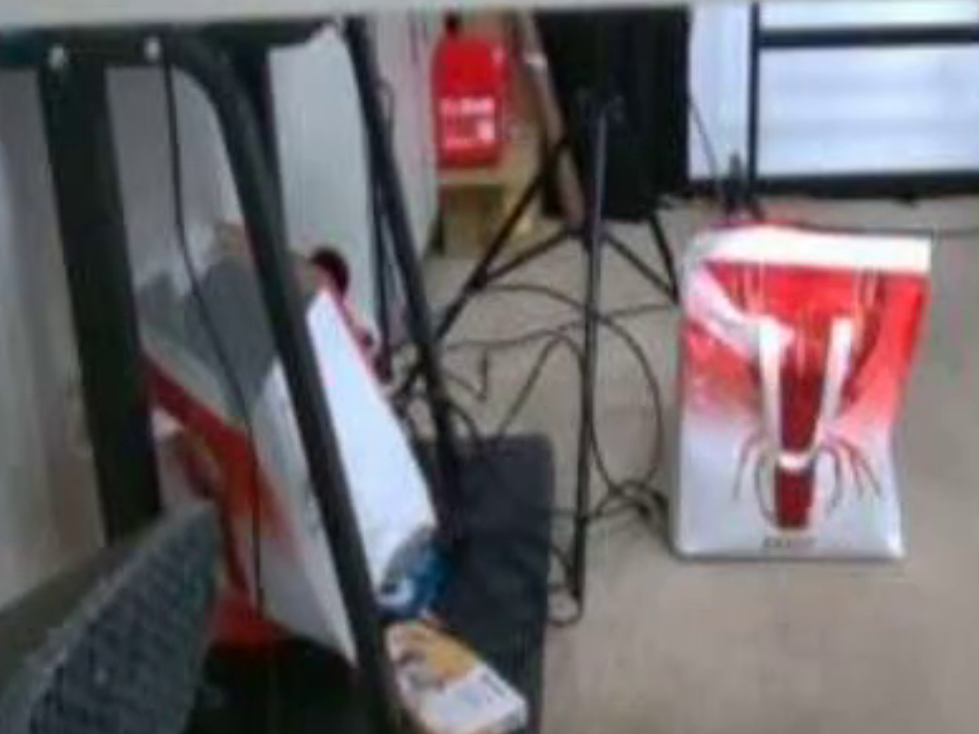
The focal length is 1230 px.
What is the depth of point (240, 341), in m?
1.090
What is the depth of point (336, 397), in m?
1.151
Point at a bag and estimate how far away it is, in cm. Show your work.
Location: (798, 314)
Endpoints: (680, 389), (902, 396)
Size in the image = √((902 - 680)² + (396 - 389)²) = 222 px
Real size ≈ 27.4 cm
Depth = focal length · real size / size in the image = 1230 · 27.4 / 222 = 151.8 cm
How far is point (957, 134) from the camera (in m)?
2.921
